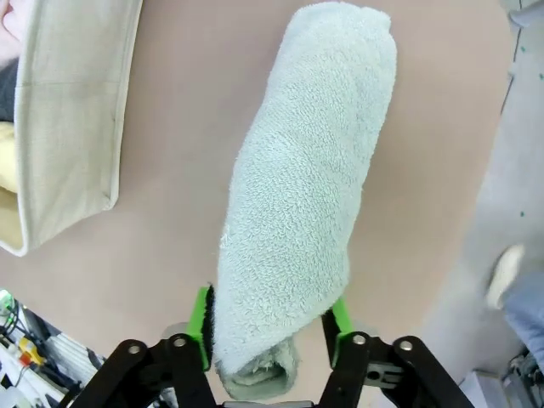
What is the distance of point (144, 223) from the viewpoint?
32.1 centimetres

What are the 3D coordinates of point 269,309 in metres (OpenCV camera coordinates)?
(-0.001, 0.034, 0.103)

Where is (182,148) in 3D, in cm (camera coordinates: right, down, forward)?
(-8.7, -6.0, 28.5)

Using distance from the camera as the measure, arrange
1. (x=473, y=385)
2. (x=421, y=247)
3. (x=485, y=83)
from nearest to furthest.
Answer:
(x=485, y=83), (x=421, y=247), (x=473, y=385)

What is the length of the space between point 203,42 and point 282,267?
0.232 m

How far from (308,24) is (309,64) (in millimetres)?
51

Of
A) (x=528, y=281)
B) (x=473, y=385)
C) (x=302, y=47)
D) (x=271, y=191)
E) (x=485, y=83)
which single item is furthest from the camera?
(x=473, y=385)

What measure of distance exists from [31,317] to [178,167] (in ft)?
2.582

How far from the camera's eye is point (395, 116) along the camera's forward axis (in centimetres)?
23.9

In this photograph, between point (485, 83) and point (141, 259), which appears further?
point (141, 259)

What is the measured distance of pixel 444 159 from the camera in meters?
0.241

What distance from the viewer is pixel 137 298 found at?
14.21 inches

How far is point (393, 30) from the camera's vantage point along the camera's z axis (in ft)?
0.708

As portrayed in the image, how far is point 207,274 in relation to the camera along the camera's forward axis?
0.324 meters

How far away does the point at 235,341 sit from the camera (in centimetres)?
10.1

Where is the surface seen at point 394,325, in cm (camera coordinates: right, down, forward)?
(13.3, 12.6, 30.1)

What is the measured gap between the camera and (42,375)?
0.753 metres

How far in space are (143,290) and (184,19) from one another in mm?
310

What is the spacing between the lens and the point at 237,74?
0.253m

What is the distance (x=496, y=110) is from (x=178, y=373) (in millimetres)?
301

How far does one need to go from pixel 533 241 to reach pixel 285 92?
1469 millimetres

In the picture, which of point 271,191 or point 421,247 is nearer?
point 271,191

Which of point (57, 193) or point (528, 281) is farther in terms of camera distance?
point (528, 281)
